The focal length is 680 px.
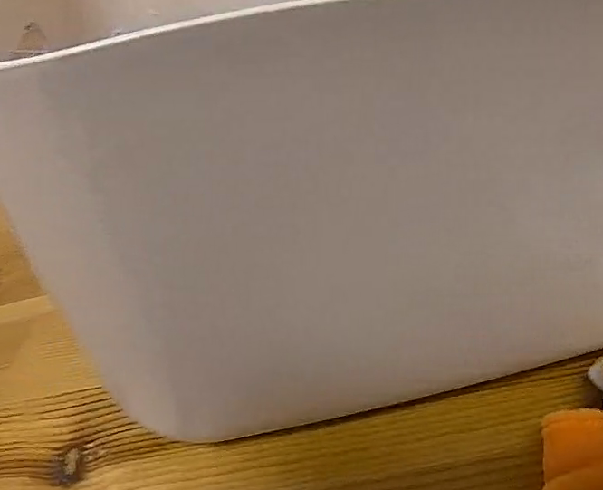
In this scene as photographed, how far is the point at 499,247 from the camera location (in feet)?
0.435

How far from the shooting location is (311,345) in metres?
0.143

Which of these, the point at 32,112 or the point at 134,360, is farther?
the point at 134,360

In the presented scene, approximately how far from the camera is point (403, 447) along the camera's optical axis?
16.7cm

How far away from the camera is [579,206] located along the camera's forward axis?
128 mm

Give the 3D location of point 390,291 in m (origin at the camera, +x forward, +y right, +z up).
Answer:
(0.135, 0.018, -0.009)

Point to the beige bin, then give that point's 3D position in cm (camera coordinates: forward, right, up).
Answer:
(430, 168), at (11.4, 2.2, 1.4)

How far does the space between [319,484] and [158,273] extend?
7.5cm

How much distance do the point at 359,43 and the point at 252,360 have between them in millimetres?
75

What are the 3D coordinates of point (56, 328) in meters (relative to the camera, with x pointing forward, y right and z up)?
(0.219, -0.084, -0.026)

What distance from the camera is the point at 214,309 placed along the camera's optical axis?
0.130m

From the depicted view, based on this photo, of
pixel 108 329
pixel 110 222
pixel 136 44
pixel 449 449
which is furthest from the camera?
pixel 449 449

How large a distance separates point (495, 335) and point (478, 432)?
0.102 ft

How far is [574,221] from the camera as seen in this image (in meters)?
0.131

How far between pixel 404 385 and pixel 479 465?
29 mm

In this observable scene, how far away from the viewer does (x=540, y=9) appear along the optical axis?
95 millimetres

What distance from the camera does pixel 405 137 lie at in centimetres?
10.9

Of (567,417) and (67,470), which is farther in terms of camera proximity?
(67,470)
